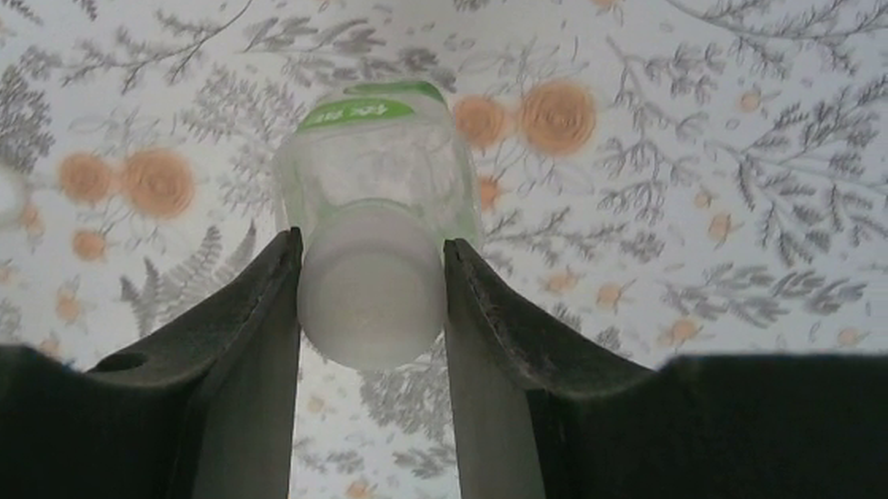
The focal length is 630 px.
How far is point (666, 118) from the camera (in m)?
0.319
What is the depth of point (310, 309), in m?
0.135
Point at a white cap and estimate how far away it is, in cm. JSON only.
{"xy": [370, 282], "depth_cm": 13.4}
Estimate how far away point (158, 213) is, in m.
0.346
